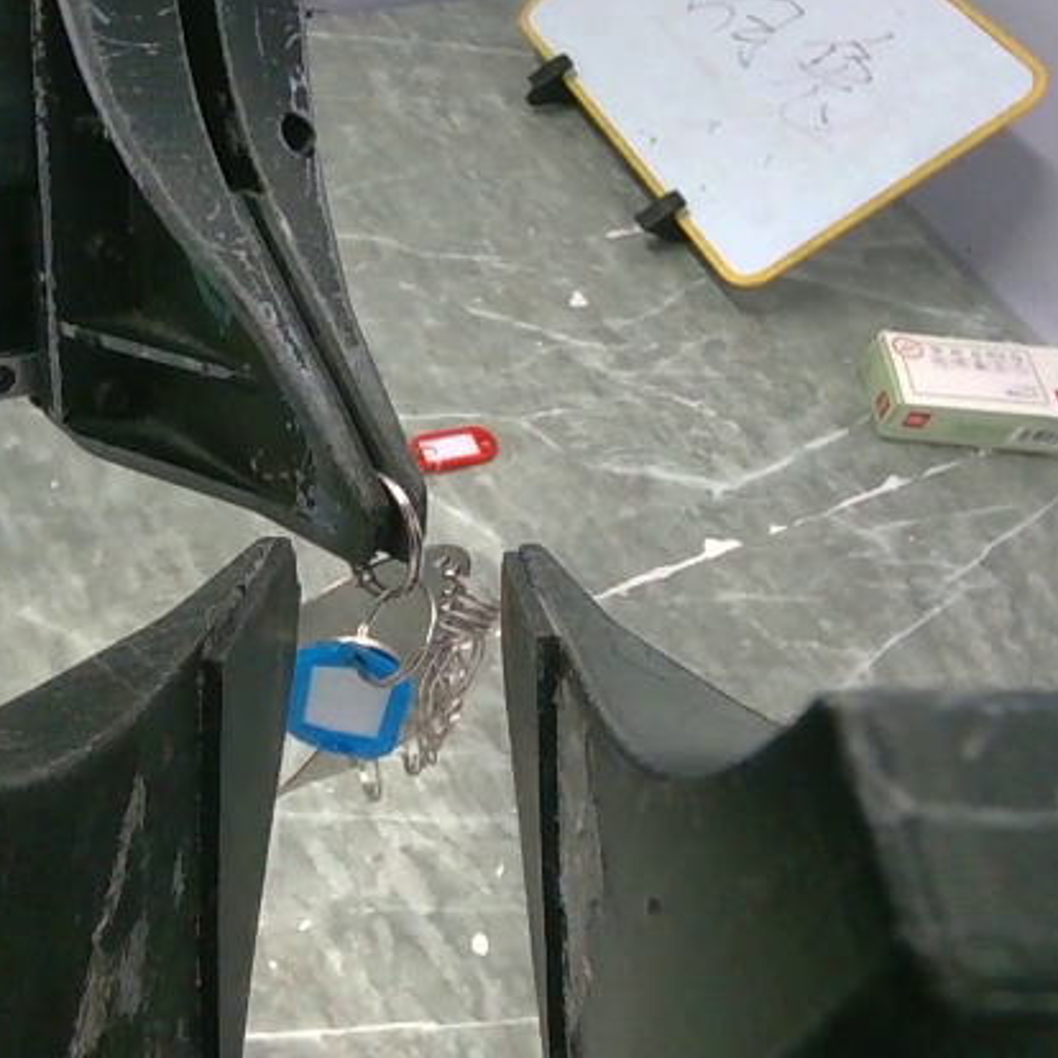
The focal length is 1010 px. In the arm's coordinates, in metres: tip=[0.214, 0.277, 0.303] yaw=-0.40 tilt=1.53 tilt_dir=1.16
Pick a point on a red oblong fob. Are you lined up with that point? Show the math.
Red oblong fob: at (445, 451)
Spot straight below the gripper: (395, 658)
Gap right in the picture ≈ 0.042 m
Gap up in the picture ≈ 0.234 m
Picture right, in the arm's axes = (cos(yaw), sin(yaw)) = (cos(-0.40), sin(-0.40)) = (0.921, -0.389)
Picture up, in the arm's axes = (-sin(yaw), cos(yaw)) = (0.389, 0.921)
Move = gap right × picture right + gap up × picture up = 0.042 × (0.921, -0.389) + 0.234 × (0.389, 0.921) = (0.130, 0.199) m
New position = tip + move = (0.214, 0.277) + (0.130, 0.199) = (0.344, 0.476) m
Length of the move = √(0.130² + 0.199²) = 0.238 m
Lined up (within 0.02 m)? 0.238 ≥ 0.02, so no
